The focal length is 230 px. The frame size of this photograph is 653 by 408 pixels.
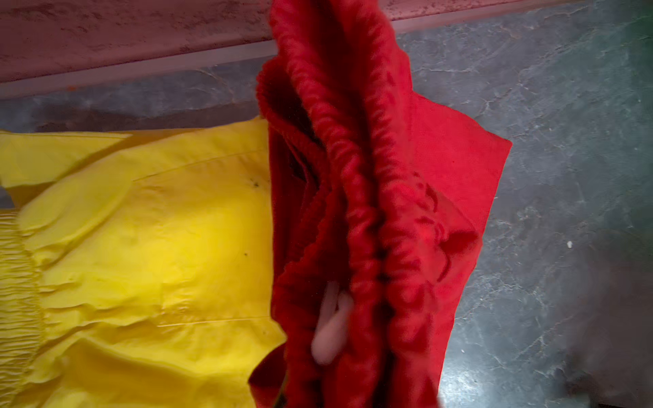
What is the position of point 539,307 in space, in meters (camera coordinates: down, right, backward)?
(0.108, 0.237, -0.251)

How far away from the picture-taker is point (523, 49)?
0.292 m

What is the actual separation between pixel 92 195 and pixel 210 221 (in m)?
0.092

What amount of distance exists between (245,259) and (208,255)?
32mm

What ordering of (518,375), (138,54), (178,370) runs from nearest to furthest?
(178,370)
(518,375)
(138,54)

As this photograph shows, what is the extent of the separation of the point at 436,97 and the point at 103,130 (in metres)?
0.379

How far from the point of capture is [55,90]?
0.827 ft

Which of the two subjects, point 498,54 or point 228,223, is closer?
point 228,223

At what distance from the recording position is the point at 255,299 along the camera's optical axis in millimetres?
212

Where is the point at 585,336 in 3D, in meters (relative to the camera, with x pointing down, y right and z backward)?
(0.137, 0.286, -0.250)

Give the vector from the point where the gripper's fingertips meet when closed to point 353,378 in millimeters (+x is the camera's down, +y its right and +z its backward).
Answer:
(-9, 8, 36)

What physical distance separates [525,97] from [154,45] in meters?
0.450

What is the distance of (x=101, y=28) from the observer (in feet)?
0.775

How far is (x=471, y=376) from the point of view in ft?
0.779

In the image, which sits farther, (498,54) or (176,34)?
(498,54)

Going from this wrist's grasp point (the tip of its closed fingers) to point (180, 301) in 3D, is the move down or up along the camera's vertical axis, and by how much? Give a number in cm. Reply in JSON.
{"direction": "down", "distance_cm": 3.5}

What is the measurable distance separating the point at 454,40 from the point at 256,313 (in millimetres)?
372

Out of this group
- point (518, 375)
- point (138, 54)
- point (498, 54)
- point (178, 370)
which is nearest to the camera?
point (178, 370)

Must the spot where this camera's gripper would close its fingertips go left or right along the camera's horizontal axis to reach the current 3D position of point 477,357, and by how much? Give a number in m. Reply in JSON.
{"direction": "right", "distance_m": 0.162}

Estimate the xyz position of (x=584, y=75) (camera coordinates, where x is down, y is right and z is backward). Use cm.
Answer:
(-15.2, 33.3, -29.2)

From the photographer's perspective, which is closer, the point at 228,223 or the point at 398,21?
the point at 228,223

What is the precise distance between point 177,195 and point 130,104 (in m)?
0.140

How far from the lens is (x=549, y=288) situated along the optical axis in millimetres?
254

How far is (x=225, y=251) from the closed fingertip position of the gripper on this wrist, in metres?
0.149

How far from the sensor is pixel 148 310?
8.33 inches

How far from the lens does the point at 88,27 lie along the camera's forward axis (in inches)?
9.15

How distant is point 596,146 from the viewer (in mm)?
280
